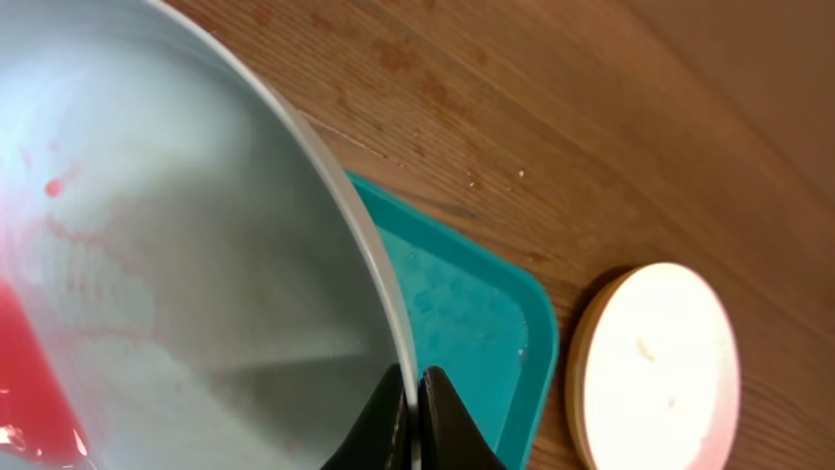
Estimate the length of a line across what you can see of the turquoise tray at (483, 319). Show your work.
Actual span ≈ 18.4 cm
Edges: (354, 185), (545, 400)
Span in pixels = √((545 - 354)² + (400 - 185)²) = 288 px
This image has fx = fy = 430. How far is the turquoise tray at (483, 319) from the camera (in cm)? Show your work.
Distance from the camera = focal length × actual span / span in pixels = 430 × 18.4 / 288 = 27.5 cm
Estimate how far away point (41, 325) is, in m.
0.143
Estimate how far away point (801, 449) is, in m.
0.423
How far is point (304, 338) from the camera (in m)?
0.119
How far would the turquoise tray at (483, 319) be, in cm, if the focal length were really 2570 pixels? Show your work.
Distance from the camera = focal length × actual span / span in pixels = 2570 × 18.4 / 288 = 164.2 cm
